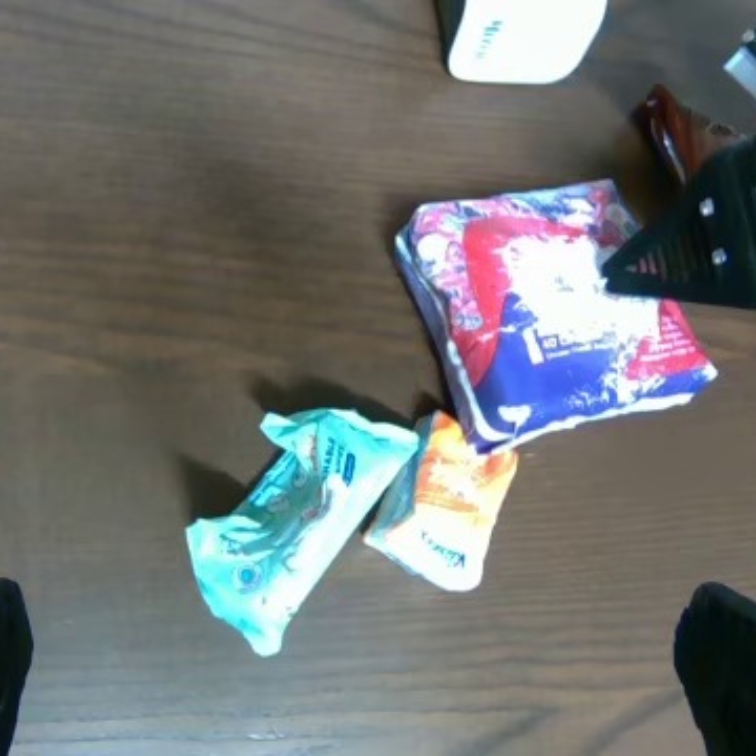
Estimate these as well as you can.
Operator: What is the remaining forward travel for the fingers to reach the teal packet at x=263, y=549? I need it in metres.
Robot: 0.162 m.
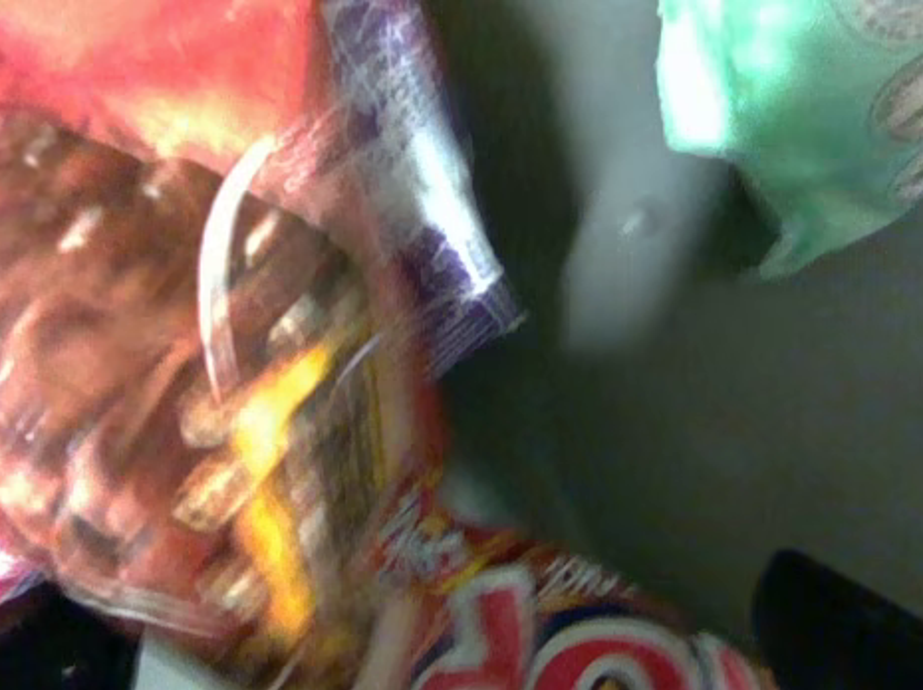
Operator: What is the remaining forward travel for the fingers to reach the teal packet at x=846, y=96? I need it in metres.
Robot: 0.009 m.
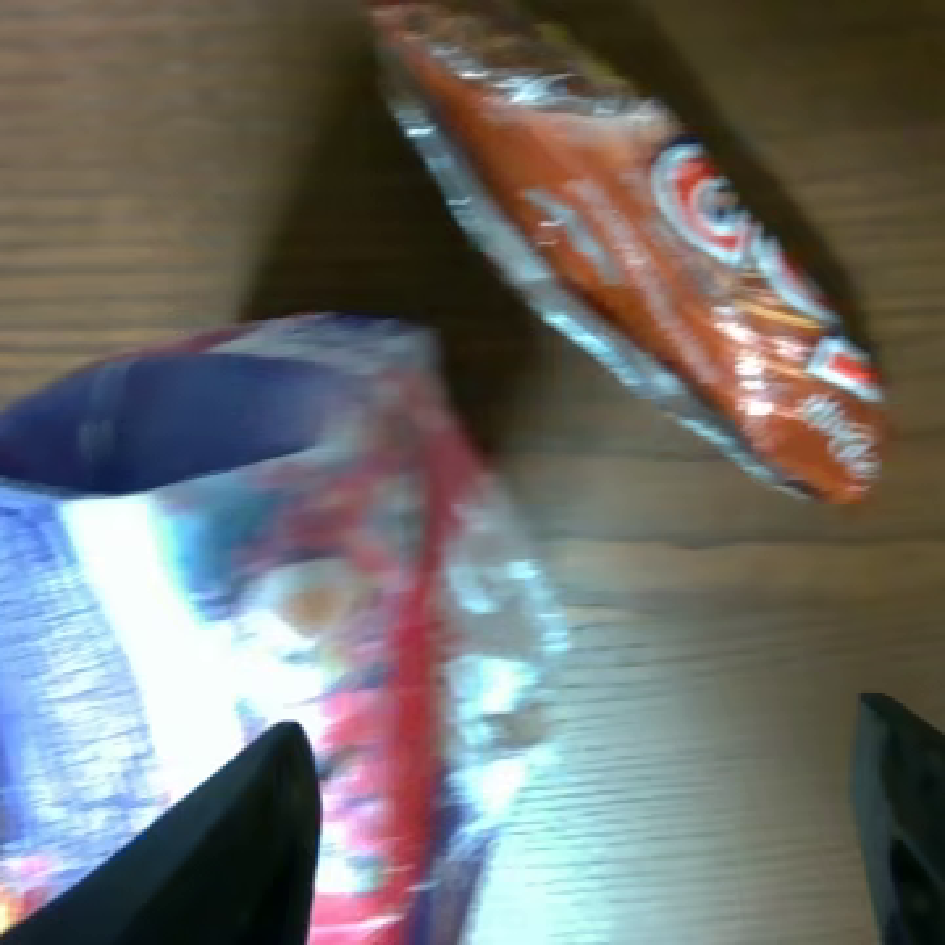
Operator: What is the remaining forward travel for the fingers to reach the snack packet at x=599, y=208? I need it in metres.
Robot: 0.133 m.
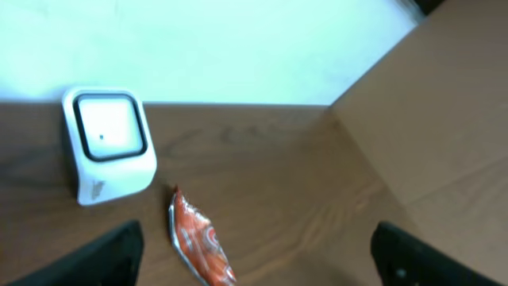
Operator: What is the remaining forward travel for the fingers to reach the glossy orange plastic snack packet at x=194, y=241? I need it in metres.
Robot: 0.170 m.
